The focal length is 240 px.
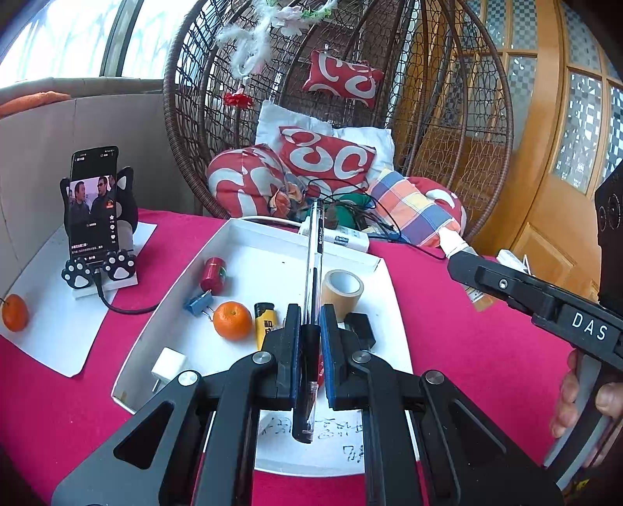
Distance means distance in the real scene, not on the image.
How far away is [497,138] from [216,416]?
36.02 inches

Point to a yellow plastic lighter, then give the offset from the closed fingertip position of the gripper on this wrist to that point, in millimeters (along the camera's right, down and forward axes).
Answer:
(266, 323), offset (-45, 38, 114)

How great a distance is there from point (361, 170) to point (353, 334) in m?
0.85

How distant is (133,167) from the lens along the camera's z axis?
1.592ft

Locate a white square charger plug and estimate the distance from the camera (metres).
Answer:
(168, 366), 0.160 metres

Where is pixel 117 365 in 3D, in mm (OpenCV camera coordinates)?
(-185, 108, 159)

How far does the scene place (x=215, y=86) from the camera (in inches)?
20.78

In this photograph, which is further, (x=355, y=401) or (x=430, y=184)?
(x=430, y=184)

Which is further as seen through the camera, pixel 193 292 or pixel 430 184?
pixel 430 184

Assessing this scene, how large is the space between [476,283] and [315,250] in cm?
9.7

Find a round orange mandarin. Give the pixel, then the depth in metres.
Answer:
(233,319), 0.220 metres

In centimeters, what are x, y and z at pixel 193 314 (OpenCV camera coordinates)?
(-12.6, 6.5, 23.6)

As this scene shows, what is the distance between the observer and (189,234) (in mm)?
357

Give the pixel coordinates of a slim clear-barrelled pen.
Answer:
[313,265]

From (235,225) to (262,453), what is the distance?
0.31 meters

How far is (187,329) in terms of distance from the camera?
0.22 m

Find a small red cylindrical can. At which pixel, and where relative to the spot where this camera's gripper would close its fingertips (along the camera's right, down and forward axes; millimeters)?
(213,274), offset (-111, -12, 134)

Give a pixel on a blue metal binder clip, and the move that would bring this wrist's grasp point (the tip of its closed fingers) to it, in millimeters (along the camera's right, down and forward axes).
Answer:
[197,304], offset (-120, 19, 107)

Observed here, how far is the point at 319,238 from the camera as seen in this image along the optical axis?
0.14m

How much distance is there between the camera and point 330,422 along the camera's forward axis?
7.08 inches

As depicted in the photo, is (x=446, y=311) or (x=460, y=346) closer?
(x=460, y=346)

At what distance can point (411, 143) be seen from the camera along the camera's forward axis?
0.86 meters

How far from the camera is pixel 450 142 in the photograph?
0.73 m
